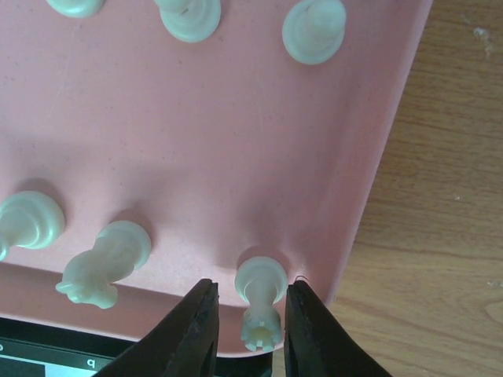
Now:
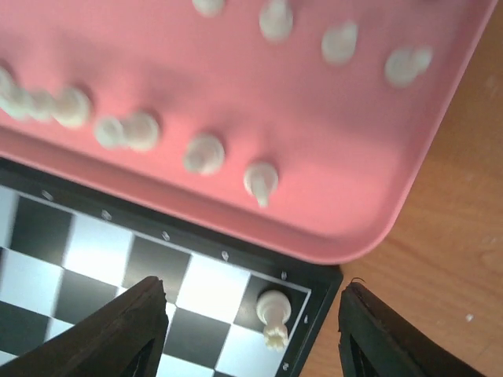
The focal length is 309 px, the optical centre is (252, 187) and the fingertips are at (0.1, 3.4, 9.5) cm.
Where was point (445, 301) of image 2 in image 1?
[434, 369]
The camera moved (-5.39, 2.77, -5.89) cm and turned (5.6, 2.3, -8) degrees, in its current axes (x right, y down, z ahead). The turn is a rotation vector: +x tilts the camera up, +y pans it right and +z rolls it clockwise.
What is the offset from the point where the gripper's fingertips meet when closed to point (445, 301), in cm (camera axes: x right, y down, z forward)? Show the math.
Same point in image 1: (434, 369)
Lens distortion: small
With the camera's turn undone = (434, 369) rotated by (-5.6, -2.3, 8) degrees = (399, 432)
Shift in y = 432 - 301 = 131 px
Pixels from centre = 432 - 187 = 245 px
Depth = (focal length × move down - pixels from centre × move ahead) / shift = (309 × 2.77 - 245 × (-5.89)) / 131 = (855.93 - (-1443.05)) / 131 = 2298.98 / 131 = 17.5 cm
Right of the camera ≈ 11.1 cm
Down from the camera ≈ 6.5 cm
Offset = (right, down, depth) - fingertips = (11.1, 6.5, 17.5) - (0.1, 3.4, 9.5) = (11.0, 3.1, 8.0) cm
Between the fingers? no
